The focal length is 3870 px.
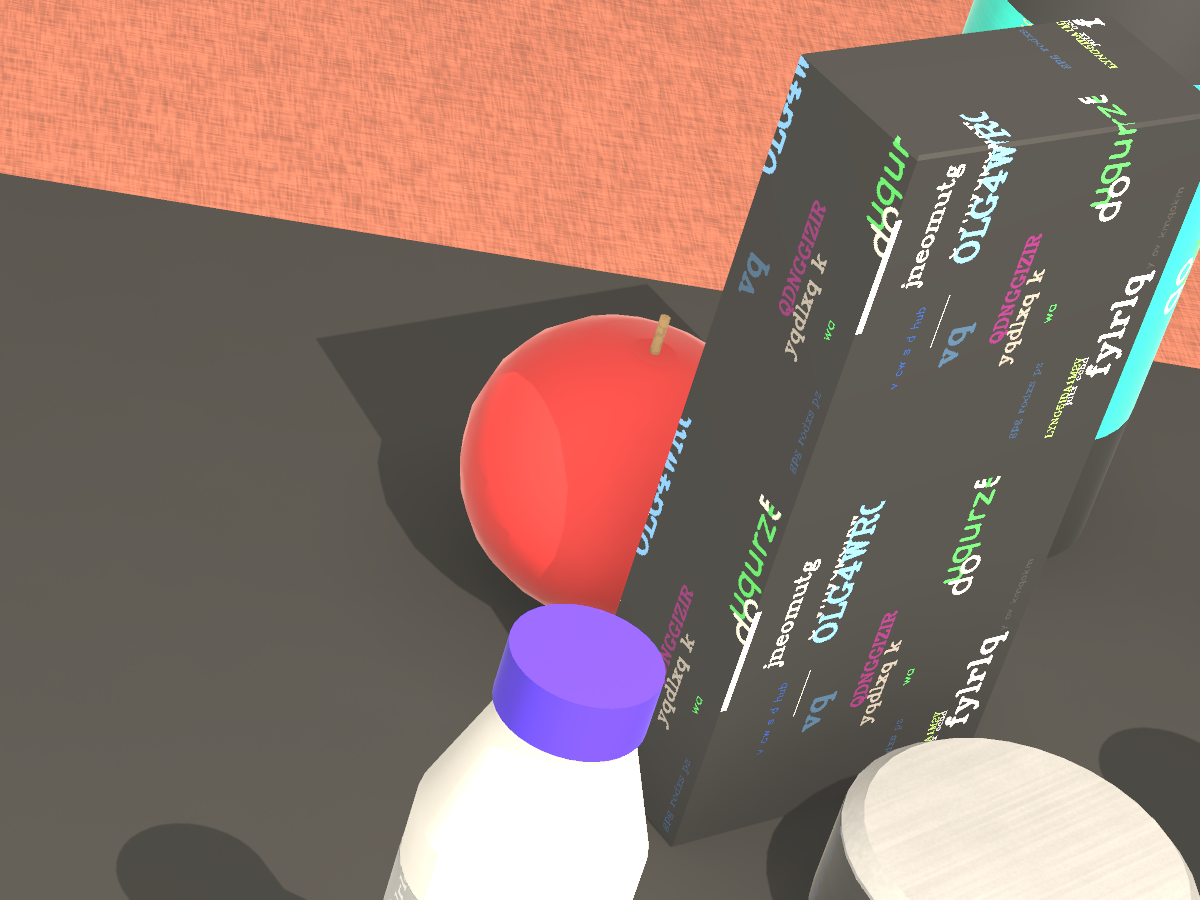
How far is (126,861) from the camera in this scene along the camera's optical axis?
0.84m

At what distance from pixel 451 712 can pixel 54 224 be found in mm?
207

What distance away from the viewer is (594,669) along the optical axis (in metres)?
0.71

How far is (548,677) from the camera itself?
0.71 meters

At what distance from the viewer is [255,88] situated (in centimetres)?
284.6

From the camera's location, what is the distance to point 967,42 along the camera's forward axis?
2.741ft

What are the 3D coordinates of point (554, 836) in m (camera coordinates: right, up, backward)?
(-0.008, -0.072, -0.718)

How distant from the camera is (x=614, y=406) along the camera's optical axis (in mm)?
916

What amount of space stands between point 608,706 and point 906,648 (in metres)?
0.20

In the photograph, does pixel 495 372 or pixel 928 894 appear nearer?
pixel 928 894

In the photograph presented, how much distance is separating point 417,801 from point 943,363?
17.2 centimetres

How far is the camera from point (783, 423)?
837 mm

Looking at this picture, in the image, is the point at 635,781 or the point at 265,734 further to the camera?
the point at 265,734

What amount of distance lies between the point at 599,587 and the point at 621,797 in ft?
0.67

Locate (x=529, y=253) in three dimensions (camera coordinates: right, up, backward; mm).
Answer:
(-50, 140, -2759)

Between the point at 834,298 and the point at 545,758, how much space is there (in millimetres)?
148

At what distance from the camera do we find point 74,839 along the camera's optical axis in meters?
0.84

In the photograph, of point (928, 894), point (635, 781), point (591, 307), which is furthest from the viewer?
point (591, 307)

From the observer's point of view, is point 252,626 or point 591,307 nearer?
point 252,626

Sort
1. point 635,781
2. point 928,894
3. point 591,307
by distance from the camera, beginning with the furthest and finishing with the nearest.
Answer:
point 591,307 > point 928,894 > point 635,781

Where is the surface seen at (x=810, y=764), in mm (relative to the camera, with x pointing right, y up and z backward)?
(49, -74, -906)

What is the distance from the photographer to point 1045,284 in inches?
33.12

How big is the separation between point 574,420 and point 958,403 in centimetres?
10.7
